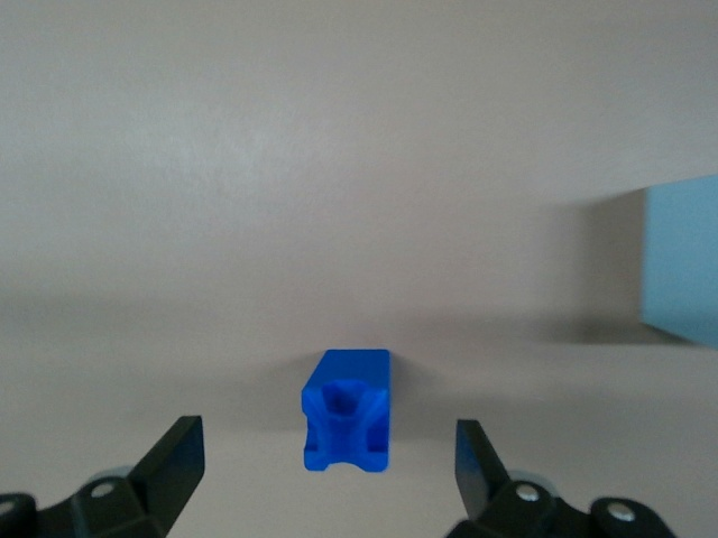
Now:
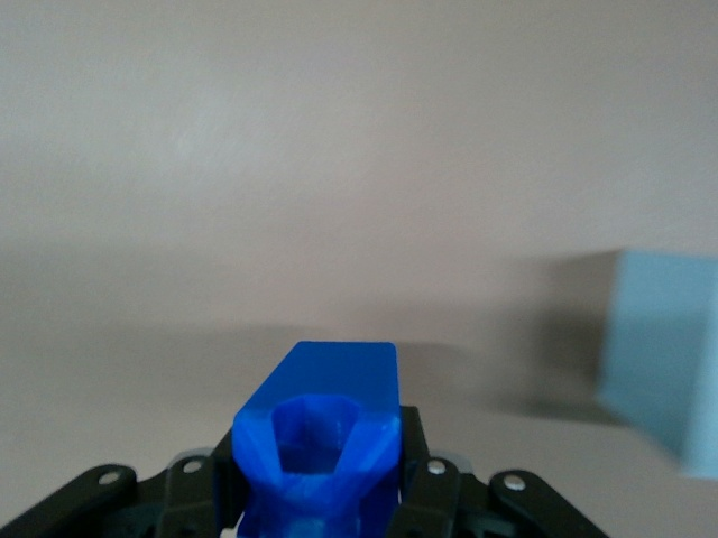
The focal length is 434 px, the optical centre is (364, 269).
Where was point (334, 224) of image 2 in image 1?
[393, 195]
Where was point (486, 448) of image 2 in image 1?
[547, 377]
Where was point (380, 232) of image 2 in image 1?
[433, 197]
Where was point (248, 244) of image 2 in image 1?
[321, 222]
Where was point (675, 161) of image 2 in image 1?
[683, 105]
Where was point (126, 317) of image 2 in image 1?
[222, 297]
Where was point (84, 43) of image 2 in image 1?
[169, 71]
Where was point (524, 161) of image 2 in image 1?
[550, 122]
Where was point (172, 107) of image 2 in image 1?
[245, 113]
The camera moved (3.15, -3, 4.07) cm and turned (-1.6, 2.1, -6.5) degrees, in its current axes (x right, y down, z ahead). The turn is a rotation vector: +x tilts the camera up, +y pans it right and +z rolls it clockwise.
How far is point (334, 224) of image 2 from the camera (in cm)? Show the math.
Same point in image 1: (393, 195)
Lens distortion: small
Corrected for the turn = (393, 195) rotated by (1.6, -2.1, 6.5) degrees = (386, 186)
Parallax in x = 386 - 334 = 52 px
Pixels from centre = 386 - 364 = 22 px
Depth = (focal length * move right - pixels from centre * move ahead) / parallax = (434 * 3.15 - 22 * 4.07) / 52 = (1367.1 - 89.54) / 52 = 1277.56 / 52 = 24.6 cm
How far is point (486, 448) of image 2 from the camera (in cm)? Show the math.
Same point in image 1: (547, 377)
Lens distortion: small
Corrected for the turn = (547, 377) rotated by (1.6, -2.1, 6.5) degrees = (515, 381)
Parallax in y = 381 - 448 = -67 px
Pixels from centre = 381 - 269 = 112 px
Depth = (focal length * move down - pixels from centre * move ahead) / parallax = (434 * (-3) - 112 * 4.07) / (-67) = (-1302 - 455.84) / (-67) = -1757.84 / (-67) = 26.2 cm
